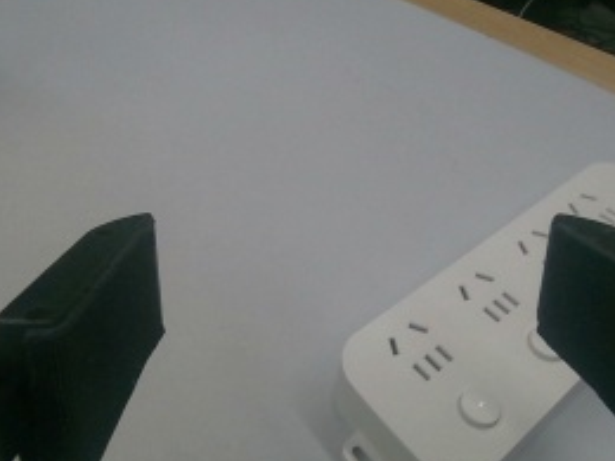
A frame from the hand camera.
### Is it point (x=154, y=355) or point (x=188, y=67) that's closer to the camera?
point (x=154, y=355)

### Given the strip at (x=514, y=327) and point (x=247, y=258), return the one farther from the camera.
point (x=247, y=258)

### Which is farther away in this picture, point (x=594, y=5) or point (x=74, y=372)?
point (x=594, y=5)

